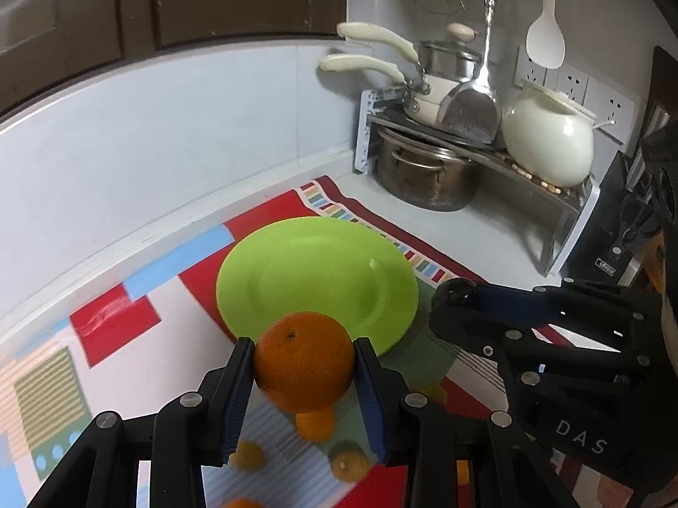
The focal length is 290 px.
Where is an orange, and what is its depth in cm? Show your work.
Position in the image: (304, 360)
Edges: (253, 362), (353, 362)
Span in the image = 353 - 253 = 100 px
True span: about 3.6 cm
Depth = focal length * true span / span in the image = 290 * 3.6 / 100 = 10.4 cm
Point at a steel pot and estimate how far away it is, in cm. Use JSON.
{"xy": [426, 175], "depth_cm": 41.3}
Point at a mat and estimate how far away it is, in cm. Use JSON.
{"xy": [115, 324], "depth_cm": 28.6}
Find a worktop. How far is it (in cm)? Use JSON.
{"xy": [488, 233], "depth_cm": 41.9}
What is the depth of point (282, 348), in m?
0.100
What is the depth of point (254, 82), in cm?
31.7
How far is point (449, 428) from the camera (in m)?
0.061
